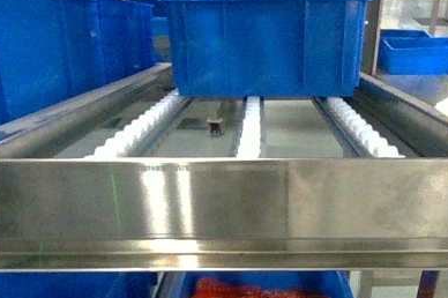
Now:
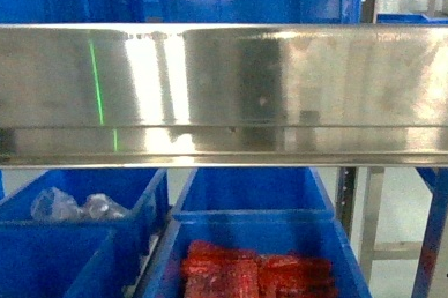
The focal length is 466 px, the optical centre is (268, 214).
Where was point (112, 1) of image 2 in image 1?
[124, 52]
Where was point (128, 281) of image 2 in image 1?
out of view
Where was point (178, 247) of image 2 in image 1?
[187, 284]
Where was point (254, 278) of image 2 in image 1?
out of view
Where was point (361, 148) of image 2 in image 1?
[356, 254]
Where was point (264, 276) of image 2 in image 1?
out of view
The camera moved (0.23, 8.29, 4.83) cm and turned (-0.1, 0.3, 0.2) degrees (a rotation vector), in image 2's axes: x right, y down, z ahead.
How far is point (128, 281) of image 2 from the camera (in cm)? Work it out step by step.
In image 1: out of view, so can't triangulate
Depth by eye ~ 103.4 cm
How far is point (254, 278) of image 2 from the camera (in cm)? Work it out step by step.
In image 1: out of view, so can't triangulate
Depth by eye ~ 88.6 cm
